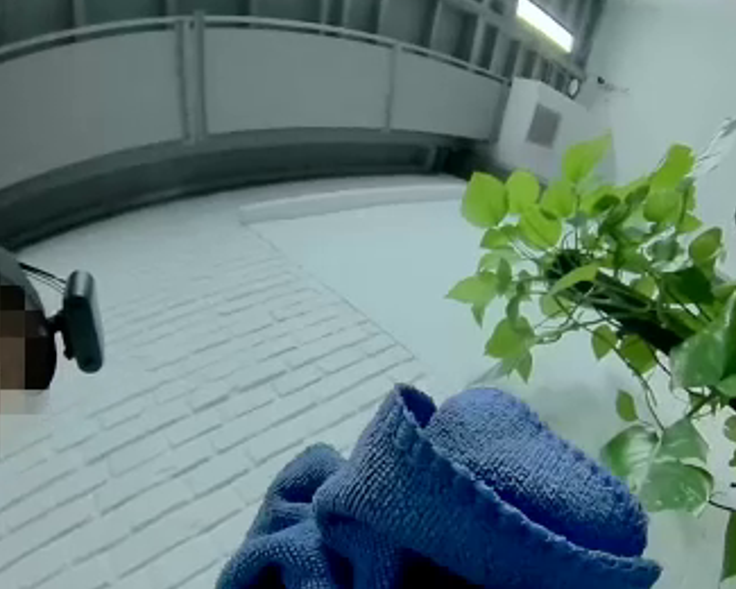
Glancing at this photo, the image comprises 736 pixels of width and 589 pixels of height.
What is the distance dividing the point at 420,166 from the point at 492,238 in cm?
252.0

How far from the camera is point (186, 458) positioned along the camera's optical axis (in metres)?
0.589

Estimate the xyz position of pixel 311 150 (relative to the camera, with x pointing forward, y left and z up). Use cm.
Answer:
(245.6, 38.8, 101.5)

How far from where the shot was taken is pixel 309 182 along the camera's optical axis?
244.4cm

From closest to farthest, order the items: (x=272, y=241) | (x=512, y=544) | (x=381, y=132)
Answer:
1. (x=512, y=544)
2. (x=272, y=241)
3. (x=381, y=132)

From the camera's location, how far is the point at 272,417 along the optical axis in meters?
0.702

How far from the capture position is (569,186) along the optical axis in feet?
2.486

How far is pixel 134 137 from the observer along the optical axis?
1.533 m

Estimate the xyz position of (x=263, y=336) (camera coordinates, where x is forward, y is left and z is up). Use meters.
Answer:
(0.944, 0.292, -0.109)

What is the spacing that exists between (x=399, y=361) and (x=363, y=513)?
0.848 m

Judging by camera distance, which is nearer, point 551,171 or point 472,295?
point 472,295

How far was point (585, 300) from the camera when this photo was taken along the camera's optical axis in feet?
2.209

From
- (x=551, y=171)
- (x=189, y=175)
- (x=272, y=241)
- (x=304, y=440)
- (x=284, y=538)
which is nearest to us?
(x=284, y=538)

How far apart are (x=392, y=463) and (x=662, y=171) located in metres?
0.776

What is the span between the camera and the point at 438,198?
7.987 feet

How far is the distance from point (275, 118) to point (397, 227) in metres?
0.971

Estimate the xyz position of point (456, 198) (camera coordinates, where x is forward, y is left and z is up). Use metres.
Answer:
(2.541, -0.629, 0.715)

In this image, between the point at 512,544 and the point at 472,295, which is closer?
the point at 512,544

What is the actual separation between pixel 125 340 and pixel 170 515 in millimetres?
592

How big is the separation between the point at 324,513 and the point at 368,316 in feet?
3.276

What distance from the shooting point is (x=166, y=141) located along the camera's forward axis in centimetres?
165.2

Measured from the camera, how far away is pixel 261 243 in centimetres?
148.8

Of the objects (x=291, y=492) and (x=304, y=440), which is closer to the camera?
(x=291, y=492)
